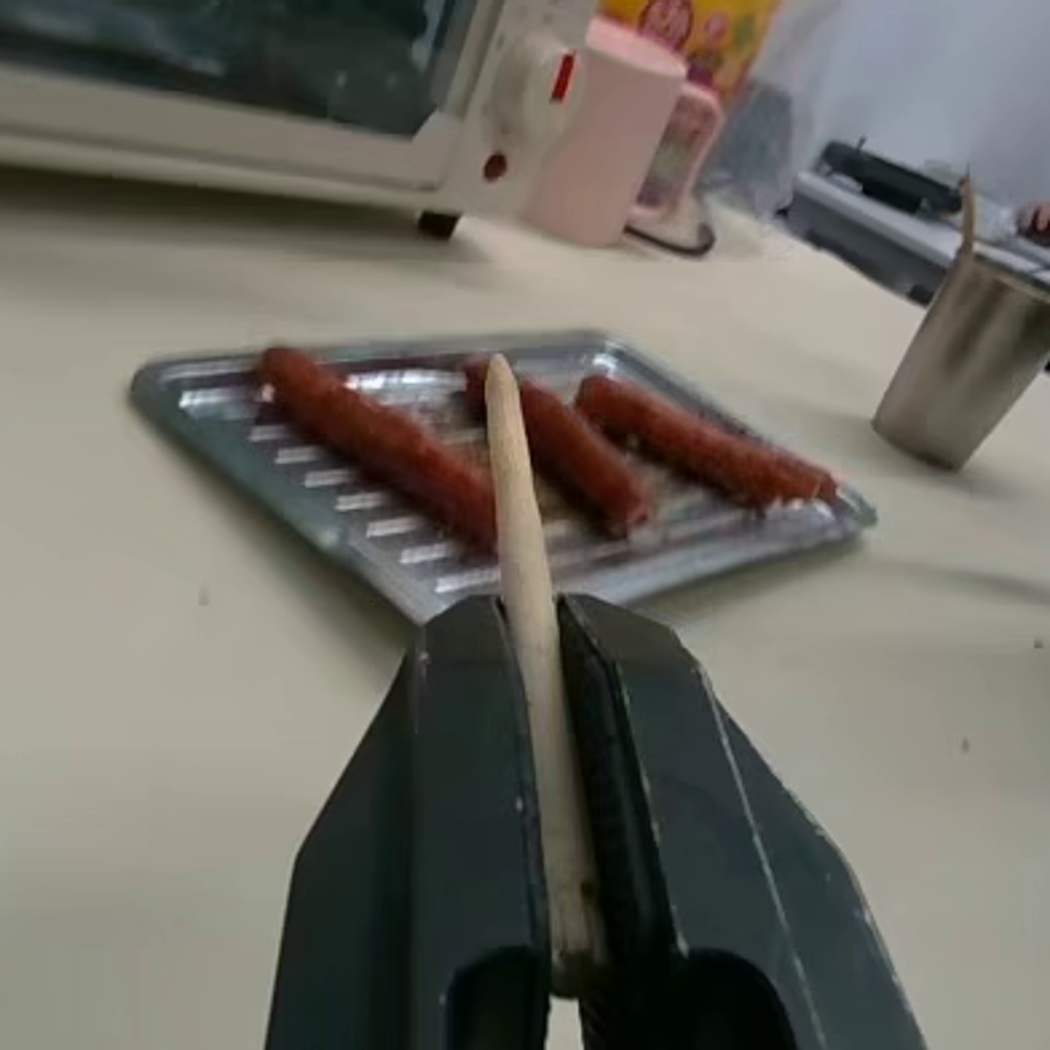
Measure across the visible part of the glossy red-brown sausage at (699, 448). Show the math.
True size: about 9.0 cm
Edges: (580, 394), (812, 499)
Apparent size = sqrt((812 - 580)^2 + (499 - 394)^2) = 255 px
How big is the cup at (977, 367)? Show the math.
True size: about 8.8 cm
Edges: (929, 460), (1023, 279)
Apparent size = sqrt((1023 - 929)^2 + (460 - 279)^2) = 204 px
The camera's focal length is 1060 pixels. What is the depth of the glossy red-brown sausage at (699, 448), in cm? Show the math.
Distance = focal length * true size / apparent size = 1060 * 9.0 / 255 = 37.4 cm
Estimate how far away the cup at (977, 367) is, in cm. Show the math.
Distance = focal length * true size / apparent size = 1060 * 8.8 / 204 = 45.7 cm
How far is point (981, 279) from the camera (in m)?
0.463
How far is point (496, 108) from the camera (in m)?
0.474
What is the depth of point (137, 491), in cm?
25.0
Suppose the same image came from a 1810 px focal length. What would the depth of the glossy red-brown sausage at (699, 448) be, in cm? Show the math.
Distance = focal length * true size / apparent size = 1810 * 9.0 / 255 = 63.9 cm
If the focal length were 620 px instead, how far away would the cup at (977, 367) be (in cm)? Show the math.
Distance = focal length * true size / apparent size = 620 * 8.8 / 204 = 26.7 cm
